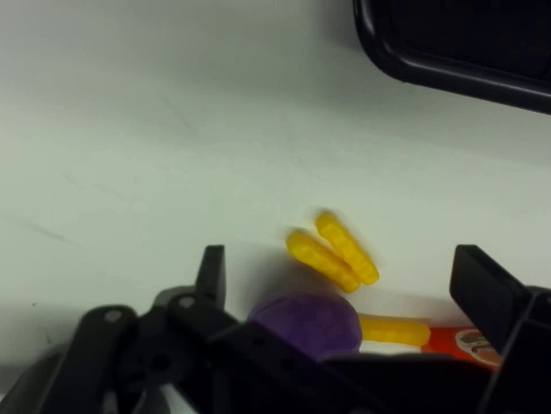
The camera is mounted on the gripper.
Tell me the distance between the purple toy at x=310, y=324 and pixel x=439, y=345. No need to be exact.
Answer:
11 centimeters
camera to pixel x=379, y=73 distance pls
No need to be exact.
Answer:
23 centimeters
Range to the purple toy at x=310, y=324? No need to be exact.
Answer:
23 centimeters
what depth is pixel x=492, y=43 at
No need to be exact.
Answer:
22 centimeters
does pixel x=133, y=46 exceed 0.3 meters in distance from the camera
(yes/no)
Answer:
no
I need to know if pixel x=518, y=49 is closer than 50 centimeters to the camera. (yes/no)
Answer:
yes
